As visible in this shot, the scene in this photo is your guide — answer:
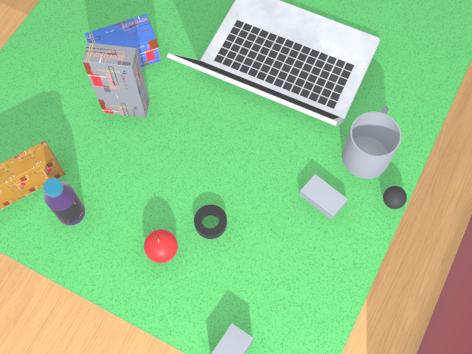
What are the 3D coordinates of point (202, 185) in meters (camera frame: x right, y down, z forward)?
(-0.063, 0.016, 1.176)

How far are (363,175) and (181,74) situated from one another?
16.50 inches

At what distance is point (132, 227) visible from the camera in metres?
1.144

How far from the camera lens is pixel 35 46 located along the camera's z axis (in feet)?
4.261

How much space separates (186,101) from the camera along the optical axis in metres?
1.247

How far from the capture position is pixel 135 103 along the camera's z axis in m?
1.184

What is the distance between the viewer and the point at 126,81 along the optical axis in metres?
1.112

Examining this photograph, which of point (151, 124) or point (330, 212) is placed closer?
point (330, 212)

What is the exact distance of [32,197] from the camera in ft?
3.831

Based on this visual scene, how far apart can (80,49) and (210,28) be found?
0.275m

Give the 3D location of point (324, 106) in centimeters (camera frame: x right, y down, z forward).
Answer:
(17.4, -13.9, 122.8)

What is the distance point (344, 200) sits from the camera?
3.735ft

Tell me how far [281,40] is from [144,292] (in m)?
0.580

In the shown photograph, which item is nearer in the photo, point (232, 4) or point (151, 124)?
point (151, 124)

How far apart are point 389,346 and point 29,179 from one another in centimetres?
114.7

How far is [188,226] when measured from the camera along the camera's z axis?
3.755 ft

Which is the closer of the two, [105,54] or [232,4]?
[105,54]
